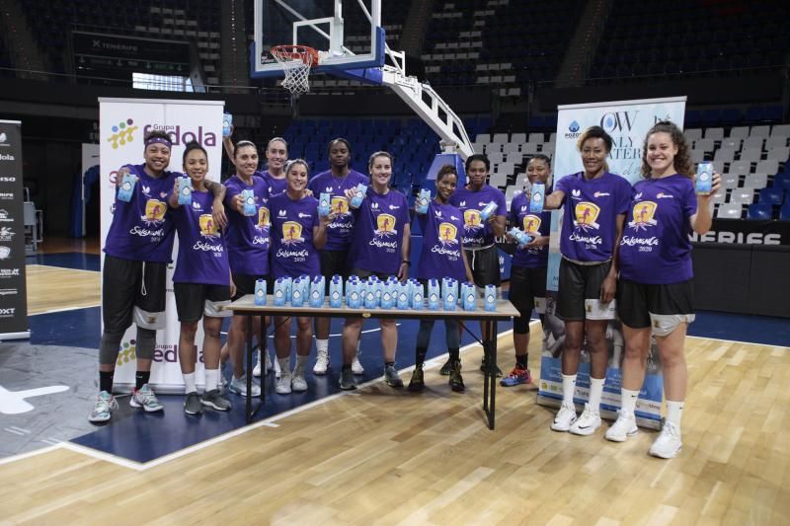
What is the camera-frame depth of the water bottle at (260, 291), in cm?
390.0
